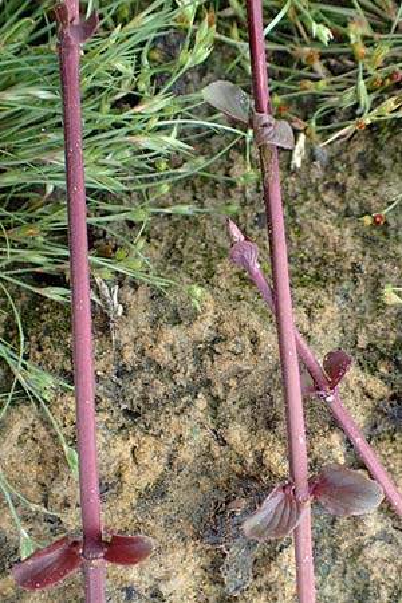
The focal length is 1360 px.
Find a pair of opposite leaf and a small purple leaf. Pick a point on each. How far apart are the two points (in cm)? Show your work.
Pair of opposite leaf: at (73, 559), depth: about 25.1 cm
Small purple leaf: at (345, 491), depth: about 26.2 cm
Gap in the image plane: about 5.3 cm
Depth gap = 26.2 - 25.1 = 1.1 cm
Distance = sqrt(gap in the image plane^2 + depth gap^2) = sqrt(5.3^2 + 1.1^2) = 5.4 cm
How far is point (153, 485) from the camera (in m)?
0.301
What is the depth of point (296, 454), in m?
0.260
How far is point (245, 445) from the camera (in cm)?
30.2
